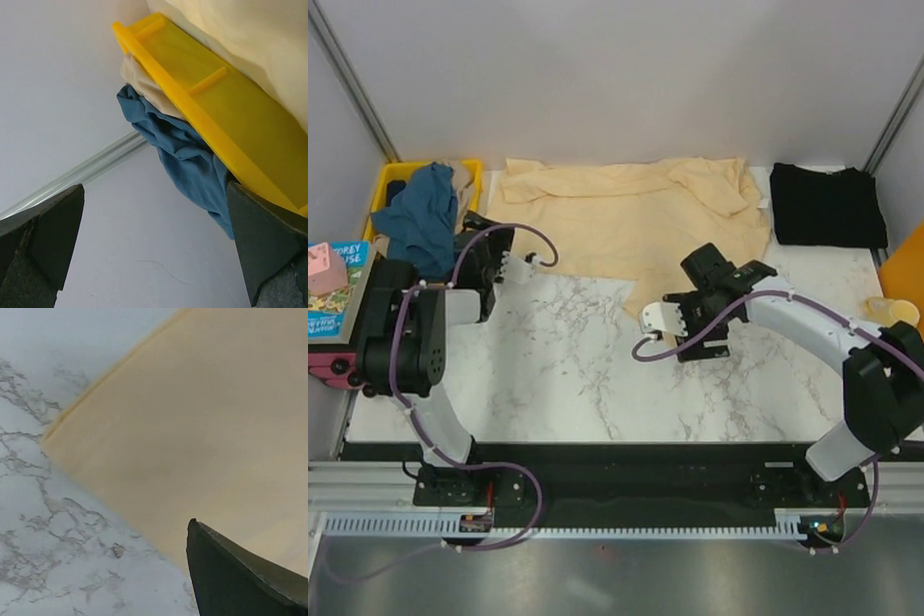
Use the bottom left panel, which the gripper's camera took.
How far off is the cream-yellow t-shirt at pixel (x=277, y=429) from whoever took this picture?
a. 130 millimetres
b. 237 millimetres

b

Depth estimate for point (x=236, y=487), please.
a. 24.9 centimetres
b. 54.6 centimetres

a

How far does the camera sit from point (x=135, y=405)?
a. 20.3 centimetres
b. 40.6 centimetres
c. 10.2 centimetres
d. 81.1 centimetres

a

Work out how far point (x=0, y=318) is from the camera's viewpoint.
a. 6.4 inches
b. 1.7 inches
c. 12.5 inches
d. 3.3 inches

a

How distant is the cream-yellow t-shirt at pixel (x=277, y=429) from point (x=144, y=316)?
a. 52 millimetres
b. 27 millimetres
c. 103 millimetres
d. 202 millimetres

c

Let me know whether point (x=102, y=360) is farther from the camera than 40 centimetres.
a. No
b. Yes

a

